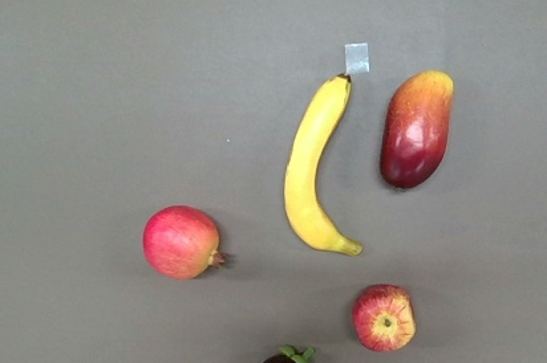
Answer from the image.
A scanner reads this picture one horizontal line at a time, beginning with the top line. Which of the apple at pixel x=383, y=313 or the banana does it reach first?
the banana
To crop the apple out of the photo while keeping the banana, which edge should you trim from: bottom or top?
bottom
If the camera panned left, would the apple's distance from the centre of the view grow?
yes
